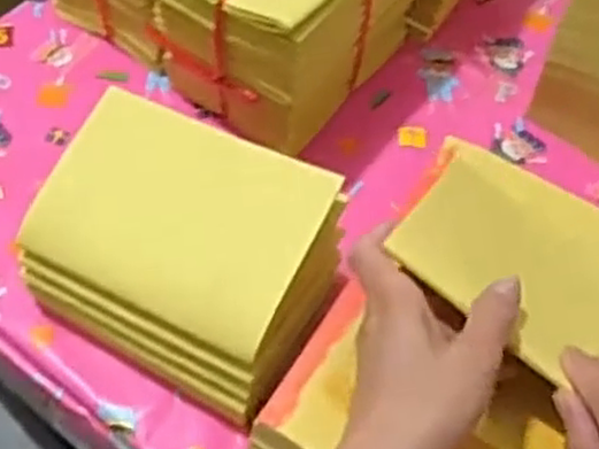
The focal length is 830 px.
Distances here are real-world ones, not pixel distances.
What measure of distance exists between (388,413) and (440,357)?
0.036 meters

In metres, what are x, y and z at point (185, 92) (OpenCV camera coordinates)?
(-0.087, -0.101, 0.623)

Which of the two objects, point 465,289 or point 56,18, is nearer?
point 465,289

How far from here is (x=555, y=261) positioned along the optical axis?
0.462 m

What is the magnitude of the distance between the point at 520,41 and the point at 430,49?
0.241ft

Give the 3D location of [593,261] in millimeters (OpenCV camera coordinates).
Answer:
(165, 20, 474)

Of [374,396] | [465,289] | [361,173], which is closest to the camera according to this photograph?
[374,396]

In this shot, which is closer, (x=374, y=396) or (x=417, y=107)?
(x=374, y=396)

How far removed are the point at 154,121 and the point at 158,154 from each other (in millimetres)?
20

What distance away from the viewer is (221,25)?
52.5 centimetres

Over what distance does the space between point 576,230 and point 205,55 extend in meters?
0.263

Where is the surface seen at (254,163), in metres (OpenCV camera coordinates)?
(-0.027, -0.036, 0.489)

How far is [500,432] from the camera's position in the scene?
0.438 m

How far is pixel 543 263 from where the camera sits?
1.496 feet

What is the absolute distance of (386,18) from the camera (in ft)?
2.052

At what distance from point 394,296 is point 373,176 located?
222 millimetres

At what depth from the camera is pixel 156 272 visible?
51.2cm

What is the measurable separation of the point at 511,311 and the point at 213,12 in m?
0.267

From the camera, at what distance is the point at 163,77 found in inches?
25.16

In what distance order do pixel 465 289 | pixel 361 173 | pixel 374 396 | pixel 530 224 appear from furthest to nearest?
pixel 361 173
pixel 530 224
pixel 465 289
pixel 374 396

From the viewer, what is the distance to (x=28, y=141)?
0.598 metres

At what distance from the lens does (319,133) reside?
62.0 centimetres
